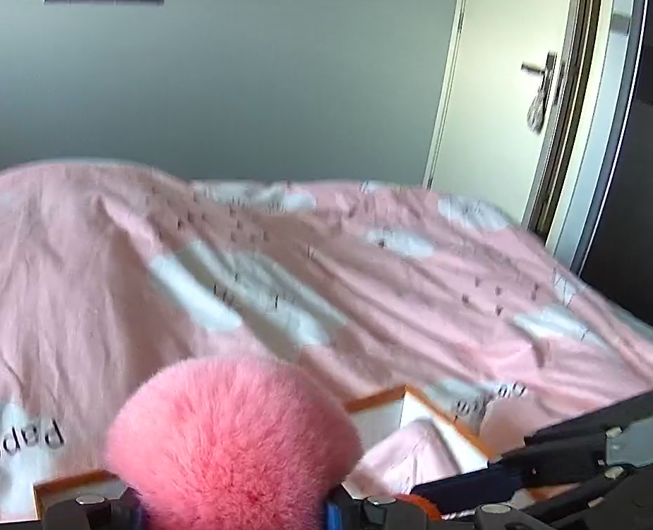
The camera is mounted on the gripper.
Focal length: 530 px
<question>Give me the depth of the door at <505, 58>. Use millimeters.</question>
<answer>~2223 mm</answer>
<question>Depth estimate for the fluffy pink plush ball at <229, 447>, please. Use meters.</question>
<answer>~0.114 m</answer>
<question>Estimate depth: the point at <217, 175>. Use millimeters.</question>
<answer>~2167 mm</answer>
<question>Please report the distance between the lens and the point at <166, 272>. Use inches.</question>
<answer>~21.9 in</answer>
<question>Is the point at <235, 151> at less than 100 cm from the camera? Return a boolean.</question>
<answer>false</answer>
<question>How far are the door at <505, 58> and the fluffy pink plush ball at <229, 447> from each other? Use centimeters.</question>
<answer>~249.5 cm</answer>
